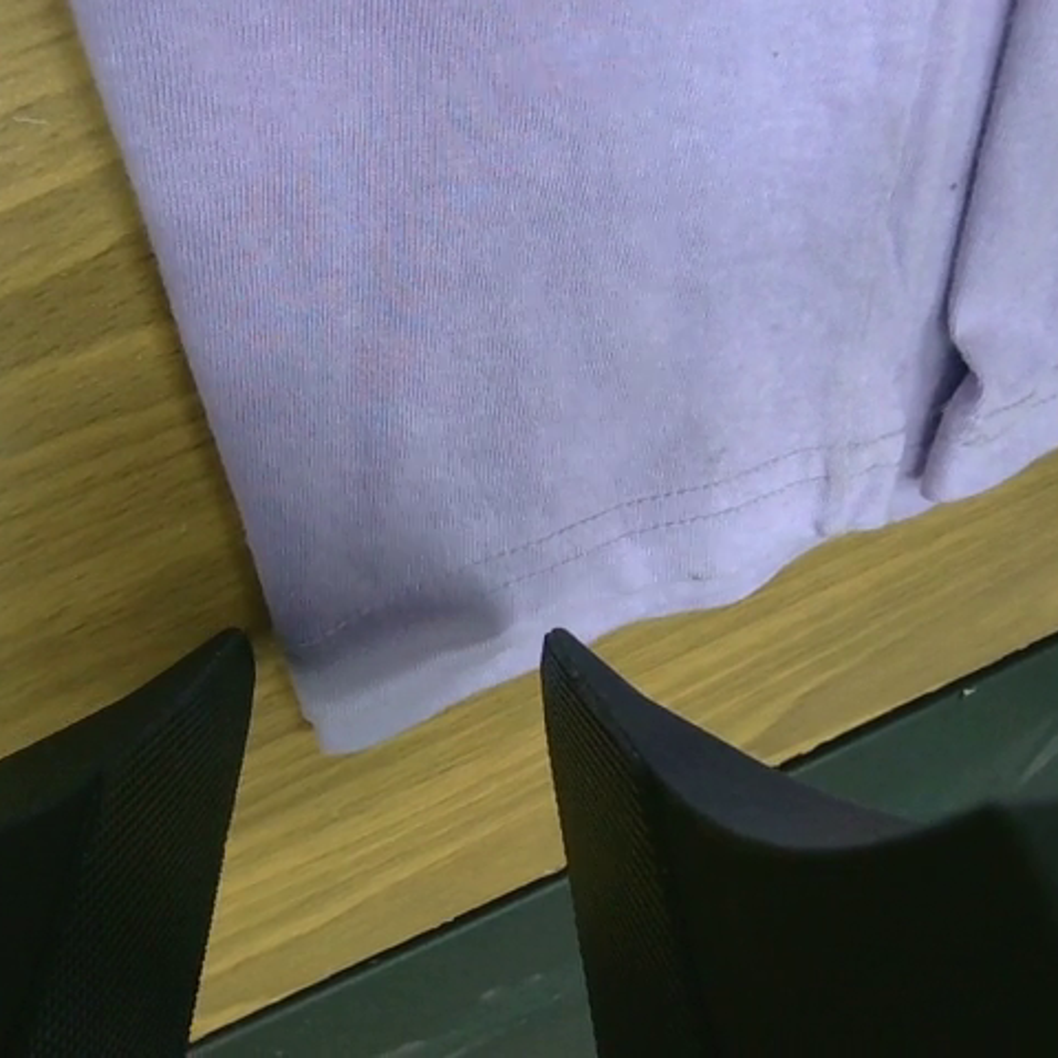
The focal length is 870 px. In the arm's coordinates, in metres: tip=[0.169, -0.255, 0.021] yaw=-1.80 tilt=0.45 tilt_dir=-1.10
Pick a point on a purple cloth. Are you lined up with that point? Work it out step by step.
Purple cloth: at (560, 292)
Going straight down, the gripper lands at: (378, 625)
Error right in the image ≈ 0.031 m
Error up in the image ≈ 0.057 m
Image right, in the arm's axes = (cos(yaw), sin(yaw)) = (cos(-1.80), sin(-1.80)) = (-0.227, -0.974)
Image up, in the arm's axes = (-sin(yaw), cos(yaw)) = (0.974, -0.227)
Move = error right · image right + error up · image up = 0.031 · (-0.227, -0.974) + 0.057 · (0.974, -0.227) = (0.048, -0.043) m
Goal = tip + move = (0.169, -0.255) + (0.048, -0.043) = (0.217, -0.298) m
Length of the move = √(0.048² + (-0.043)²) = 0.064 m
Lined up (within 0.02 m)? 0.064 ≥ 0.02, so no
